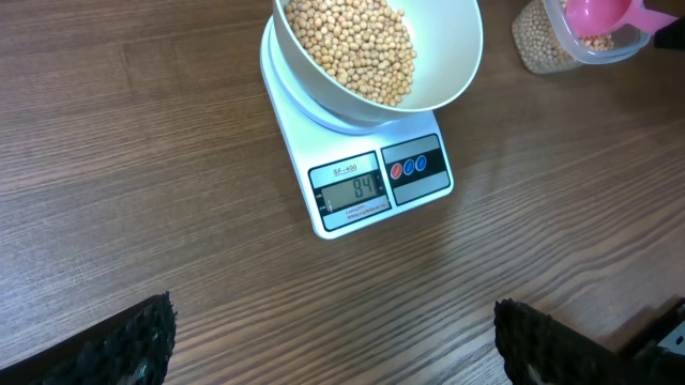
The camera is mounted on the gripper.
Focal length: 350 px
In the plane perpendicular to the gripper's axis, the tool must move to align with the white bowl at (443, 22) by 87 mm to the right and 73 mm up.
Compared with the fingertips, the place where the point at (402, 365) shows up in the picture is lower.
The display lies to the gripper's right.
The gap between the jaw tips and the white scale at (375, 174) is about 222 mm.
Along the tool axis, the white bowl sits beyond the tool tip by 264 mm.
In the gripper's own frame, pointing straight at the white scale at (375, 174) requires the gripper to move down.
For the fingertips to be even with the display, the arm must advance 201 mm.
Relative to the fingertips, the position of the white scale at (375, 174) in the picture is higher.
